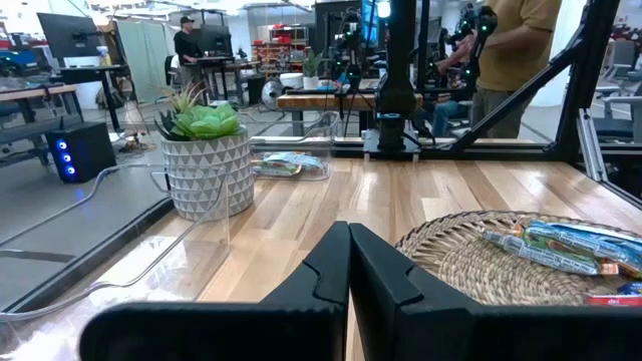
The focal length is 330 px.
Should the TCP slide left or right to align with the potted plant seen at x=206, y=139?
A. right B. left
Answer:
B
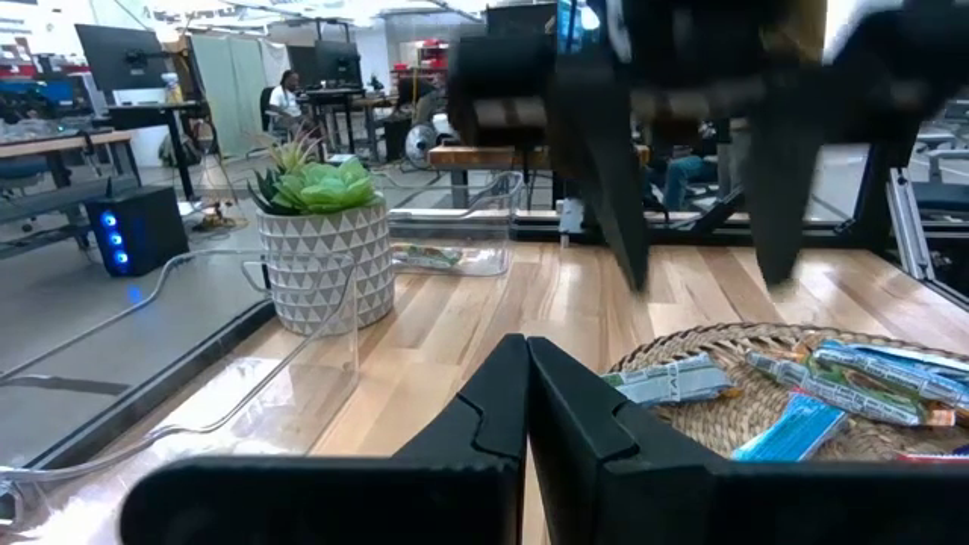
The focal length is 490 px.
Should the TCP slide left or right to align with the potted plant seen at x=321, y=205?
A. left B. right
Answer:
A
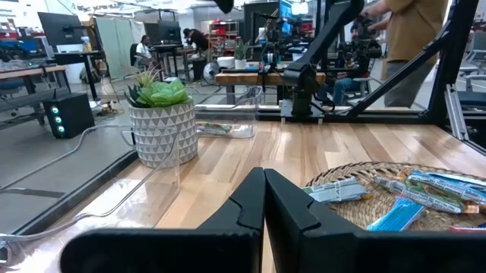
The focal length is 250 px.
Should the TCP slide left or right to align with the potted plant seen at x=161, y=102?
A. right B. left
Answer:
B
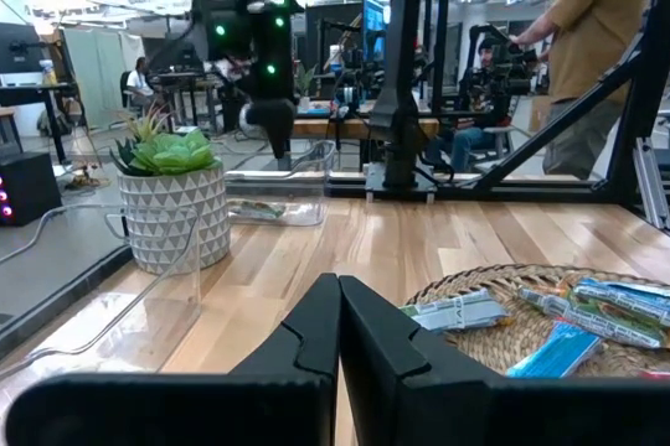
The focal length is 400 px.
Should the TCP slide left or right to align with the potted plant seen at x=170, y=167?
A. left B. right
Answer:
A
